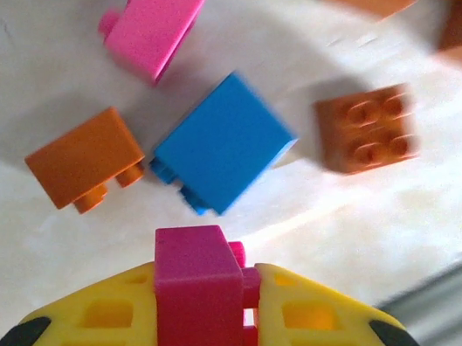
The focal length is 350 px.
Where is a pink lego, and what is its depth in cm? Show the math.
Position in the image: (144, 36)
Opposite edges: (127, 4), (182, 40)
Size in pixels = √((182 - 127)² + (40 - 4)²) = 66 px
Real size ≈ 2.0 cm
Depth = focal length · real size / size in pixels = 350 · 2.0 / 66 = 10.6 cm
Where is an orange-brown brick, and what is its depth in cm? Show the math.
Position in the image: (365, 134)
Opposite edges: (358, 94), (373, 167)
Size in pixels = √((373 - 358)² + (167 - 94)²) = 75 px
Real size ≈ 3.0 cm
Depth = focal length · real size / size in pixels = 350 · 3.0 / 75 = 14.0 cm
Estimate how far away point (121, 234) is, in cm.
14.1
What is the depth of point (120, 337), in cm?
5.8
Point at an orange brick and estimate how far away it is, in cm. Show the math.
Position in the image: (99, 150)
Opposite edges: (45, 191), (133, 137)
Size in pixels = √((133 - 45)² + (191 - 137)²) = 103 px
Real size ≈ 3.2 cm
Depth = focal length · real size / size in pixels = 350 · 3.2 / 103 = 10.9 cm
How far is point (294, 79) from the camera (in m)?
0.150
